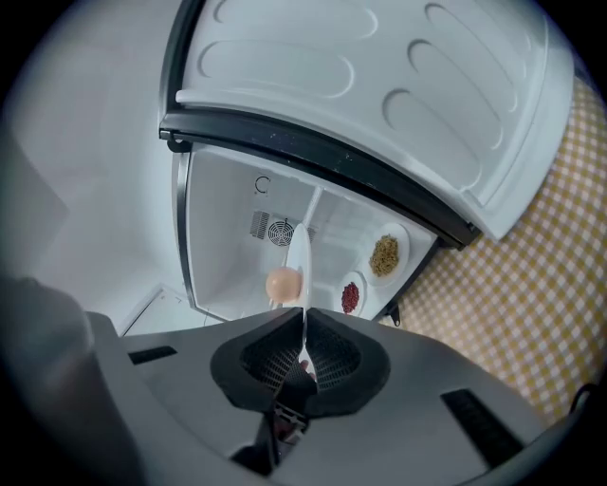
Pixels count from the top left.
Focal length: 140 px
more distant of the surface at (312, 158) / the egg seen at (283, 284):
The egg seen at (283, 284).
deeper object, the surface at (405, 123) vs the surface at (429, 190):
The surface at (429, 190).
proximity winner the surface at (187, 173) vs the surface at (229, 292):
The surface at (187, 173).
